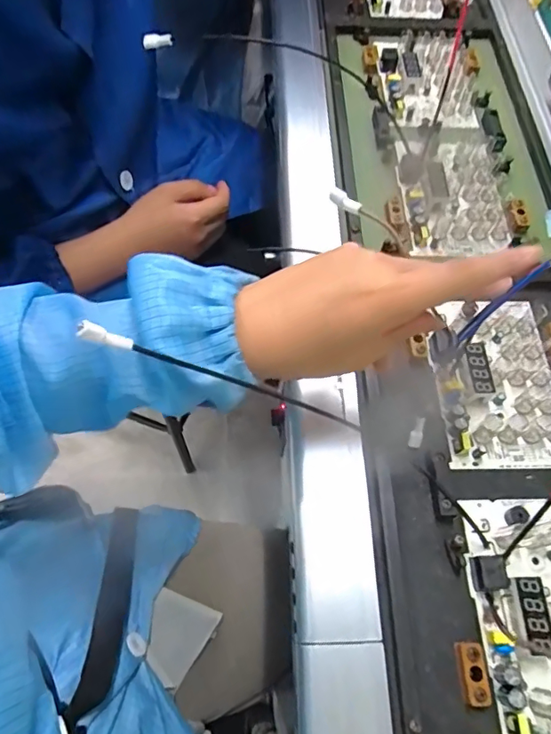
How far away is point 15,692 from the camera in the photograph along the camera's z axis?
0.21 metres

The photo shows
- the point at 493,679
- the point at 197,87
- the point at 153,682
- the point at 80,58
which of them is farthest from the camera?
the point at 197,87

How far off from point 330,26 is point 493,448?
0.49 m

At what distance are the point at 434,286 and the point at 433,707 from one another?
231mm

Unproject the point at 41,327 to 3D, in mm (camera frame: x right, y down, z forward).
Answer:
(-136, -23, 290)

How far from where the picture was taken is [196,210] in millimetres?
561

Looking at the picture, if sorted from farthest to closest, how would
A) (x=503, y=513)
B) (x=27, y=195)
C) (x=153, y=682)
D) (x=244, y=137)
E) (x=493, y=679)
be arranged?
(x=244, y=137) → (x=27, y=195) → (x=153, y=682) → (x=503, y=513) → (x=493, y=679)

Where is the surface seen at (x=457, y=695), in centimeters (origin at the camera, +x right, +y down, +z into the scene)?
(10.2, 18.4, 27.9)

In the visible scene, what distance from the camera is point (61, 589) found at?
0.40 m

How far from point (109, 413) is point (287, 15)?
514 mm

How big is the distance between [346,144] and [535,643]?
0.43 meters

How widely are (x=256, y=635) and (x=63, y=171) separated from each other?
1.736ft

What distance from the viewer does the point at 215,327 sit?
25.2 cm

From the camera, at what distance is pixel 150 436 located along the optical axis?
1.11 metres

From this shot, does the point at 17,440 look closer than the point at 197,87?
Yes

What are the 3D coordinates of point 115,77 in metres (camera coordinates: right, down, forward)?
(-0.158, -0.286, 0.494)

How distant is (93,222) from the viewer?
1.842ft

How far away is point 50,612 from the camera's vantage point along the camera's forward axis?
37.0 cm

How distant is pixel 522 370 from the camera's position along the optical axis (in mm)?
371

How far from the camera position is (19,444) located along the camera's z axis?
0.993 feet

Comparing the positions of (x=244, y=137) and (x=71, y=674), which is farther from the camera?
(x=244, y=137)

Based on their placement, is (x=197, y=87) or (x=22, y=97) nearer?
(x=22, y=97)

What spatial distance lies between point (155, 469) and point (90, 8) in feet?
2.87
